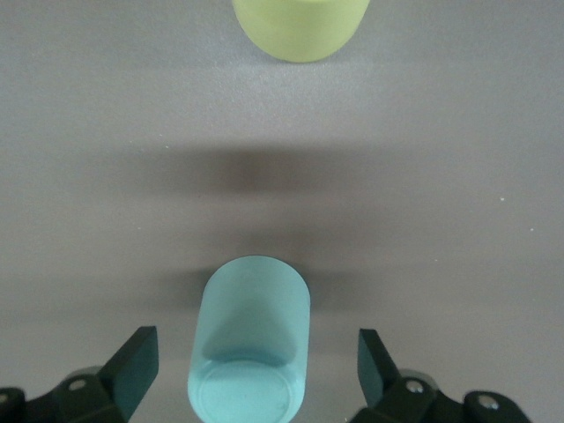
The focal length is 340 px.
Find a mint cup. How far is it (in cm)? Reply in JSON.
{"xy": [256, 335], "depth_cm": 16.1}
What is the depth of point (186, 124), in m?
0.204
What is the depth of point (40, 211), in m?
0.217
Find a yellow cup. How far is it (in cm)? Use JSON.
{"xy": [300, 26], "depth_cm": 15.0}
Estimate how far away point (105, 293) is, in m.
0.233
